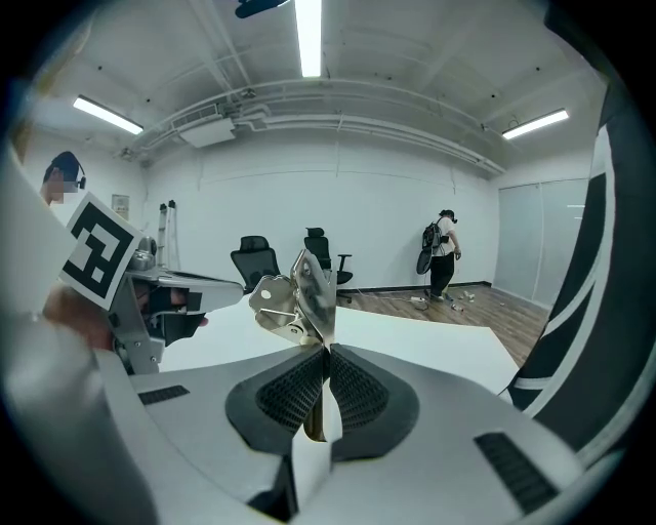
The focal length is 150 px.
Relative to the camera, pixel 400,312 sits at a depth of 203 centimetres.
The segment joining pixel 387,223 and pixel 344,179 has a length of 103 centimetres.
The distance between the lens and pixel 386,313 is 203 centimetres.
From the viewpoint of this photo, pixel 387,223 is 251 centimetres away.
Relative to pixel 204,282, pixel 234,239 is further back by 223 centimetres.
